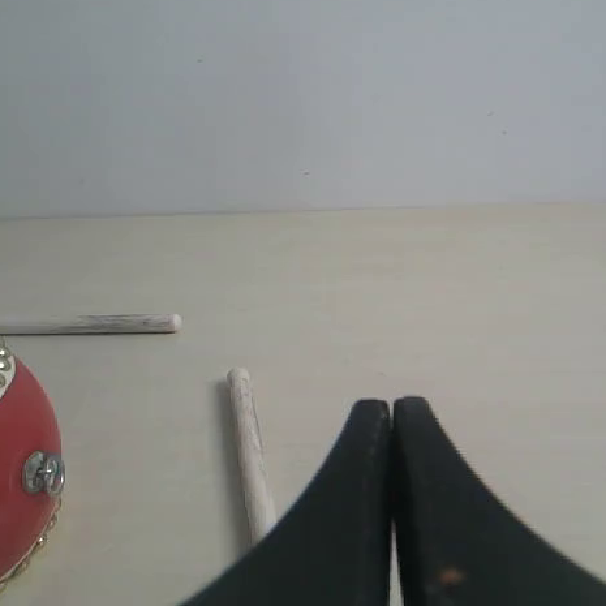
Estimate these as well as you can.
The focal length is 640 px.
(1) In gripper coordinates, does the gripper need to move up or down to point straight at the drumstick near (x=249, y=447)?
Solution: down
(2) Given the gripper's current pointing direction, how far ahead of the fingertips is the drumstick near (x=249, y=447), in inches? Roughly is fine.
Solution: 9 in
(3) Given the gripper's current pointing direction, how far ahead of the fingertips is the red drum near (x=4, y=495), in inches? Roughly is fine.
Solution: 6 in
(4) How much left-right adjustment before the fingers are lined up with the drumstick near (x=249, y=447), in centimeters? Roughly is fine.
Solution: left by 8 cm
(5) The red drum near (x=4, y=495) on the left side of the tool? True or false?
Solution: true
